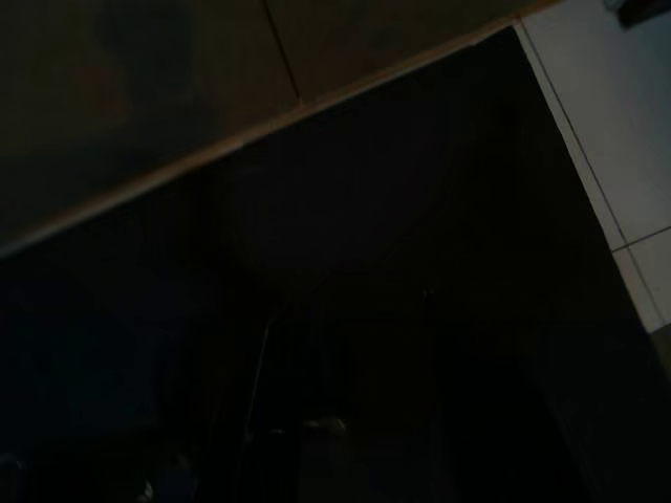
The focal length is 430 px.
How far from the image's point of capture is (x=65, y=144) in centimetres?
46.6
